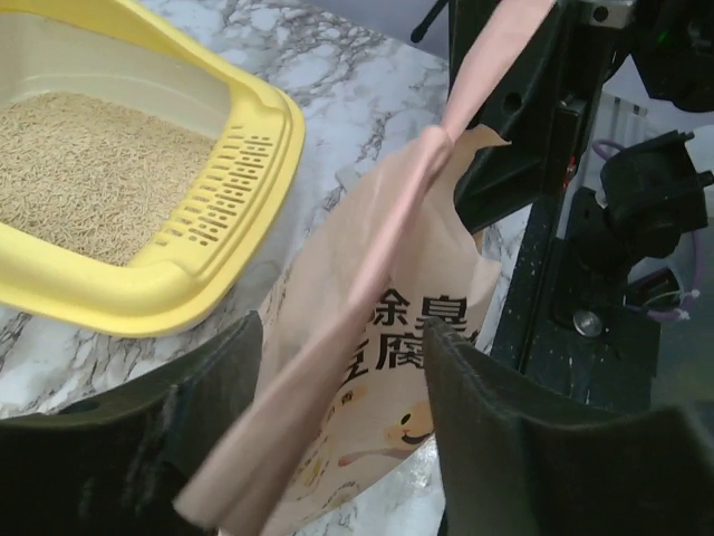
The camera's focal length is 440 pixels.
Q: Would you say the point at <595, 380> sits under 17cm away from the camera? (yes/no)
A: No.
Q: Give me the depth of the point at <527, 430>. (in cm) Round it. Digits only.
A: 6
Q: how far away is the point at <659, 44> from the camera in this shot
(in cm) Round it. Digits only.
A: 26
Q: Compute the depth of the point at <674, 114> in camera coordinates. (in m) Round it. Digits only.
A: 0.62
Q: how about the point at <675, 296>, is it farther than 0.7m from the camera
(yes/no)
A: No.
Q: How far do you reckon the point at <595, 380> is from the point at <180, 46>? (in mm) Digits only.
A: 492
